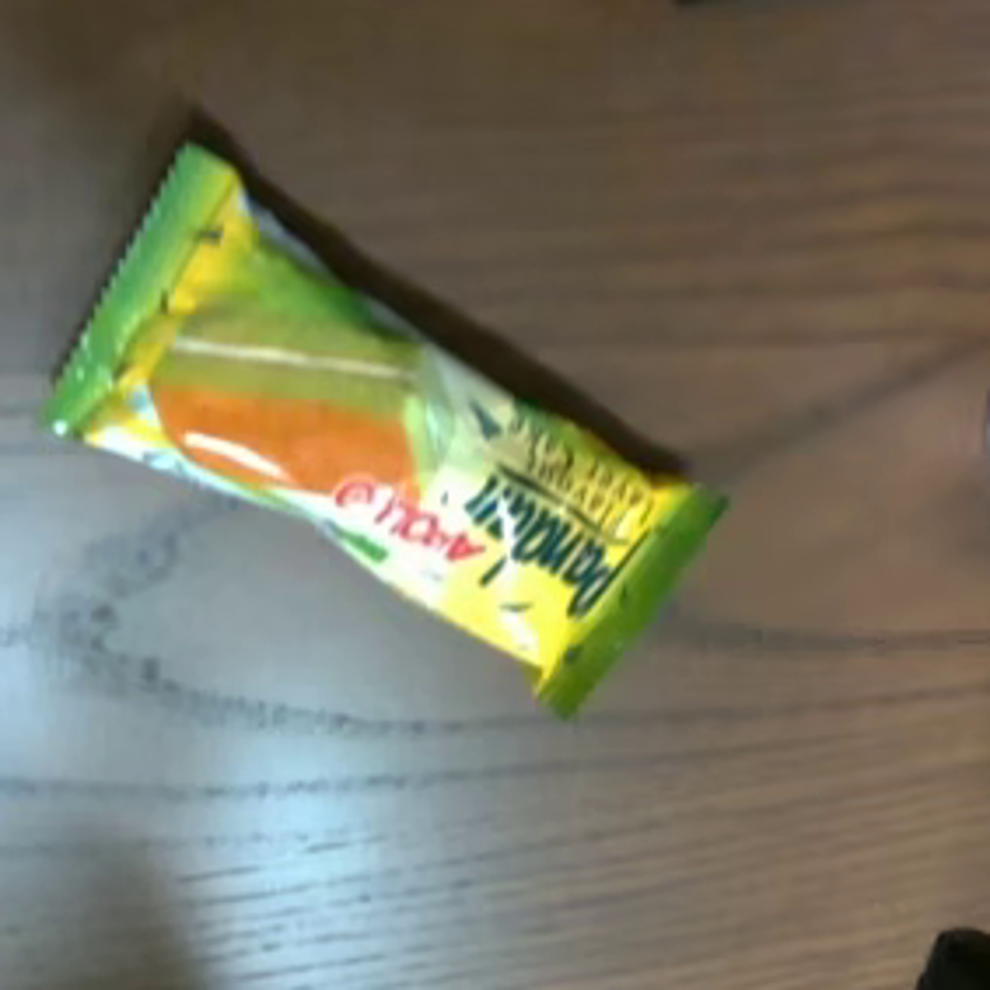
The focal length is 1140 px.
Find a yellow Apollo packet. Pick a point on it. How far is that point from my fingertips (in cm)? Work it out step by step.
Where the fingertips would meet: at (367, 983), depth ≈ 9.5 cm
Yellow Apollo packet: at (250, 376), depth ≈ 20.6 cm
Ahead = object depth - fingertip depth = 20.6 - 9.5 = 11.1 cm
Right of the fingertips ≈ -2.2 cm
Down from the fingertips ≈ -7.1 cm
Straight-line distance = sqrt(ahead^2 + right^2 + down^2) = sqrt(11.1^2 + (-2.2)^2 + (-7.1)^2) = 13.4 cm
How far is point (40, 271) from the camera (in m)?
0.212
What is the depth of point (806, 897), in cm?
30.0
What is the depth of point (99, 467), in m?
0.227
